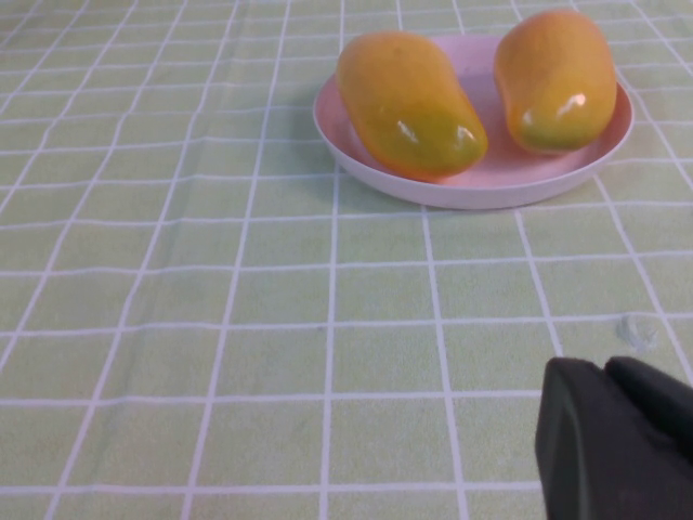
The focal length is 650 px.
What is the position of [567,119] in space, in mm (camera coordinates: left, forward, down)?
(-119, 349, -79)

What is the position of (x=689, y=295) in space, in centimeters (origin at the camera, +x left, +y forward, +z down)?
(-15.4, 29.3, 1.2)

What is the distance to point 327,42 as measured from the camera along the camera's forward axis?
52.9 cm

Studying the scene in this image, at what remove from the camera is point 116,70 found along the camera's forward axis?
1.694ft

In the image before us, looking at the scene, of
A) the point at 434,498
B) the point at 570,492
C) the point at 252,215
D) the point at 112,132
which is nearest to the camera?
the point at 570,492

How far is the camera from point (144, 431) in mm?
259

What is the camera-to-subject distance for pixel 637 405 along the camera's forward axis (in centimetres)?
9.3

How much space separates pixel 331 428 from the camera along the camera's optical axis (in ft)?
0.832

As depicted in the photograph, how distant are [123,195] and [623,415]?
34.4 centimetres

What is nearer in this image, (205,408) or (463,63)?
(205,408)

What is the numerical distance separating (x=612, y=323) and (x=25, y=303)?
272mm

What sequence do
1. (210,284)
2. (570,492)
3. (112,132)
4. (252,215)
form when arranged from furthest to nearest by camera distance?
1. (112,132)
2. (252,215)
3. (210,284)
4. (570,492)

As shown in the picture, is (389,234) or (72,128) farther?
(72,128)

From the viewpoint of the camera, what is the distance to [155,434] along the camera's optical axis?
0.257 m

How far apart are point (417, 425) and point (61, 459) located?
137mm

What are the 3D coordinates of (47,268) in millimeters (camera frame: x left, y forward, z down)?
(152, 339, 0)

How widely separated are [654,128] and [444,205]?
152 millimetres

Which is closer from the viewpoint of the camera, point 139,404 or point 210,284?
point 139,404

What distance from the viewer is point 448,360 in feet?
0.902

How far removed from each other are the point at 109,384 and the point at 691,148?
337 millimetres

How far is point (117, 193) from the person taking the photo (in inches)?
15.19

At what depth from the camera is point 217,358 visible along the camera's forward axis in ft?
0.934

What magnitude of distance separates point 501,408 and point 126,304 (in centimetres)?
18.0
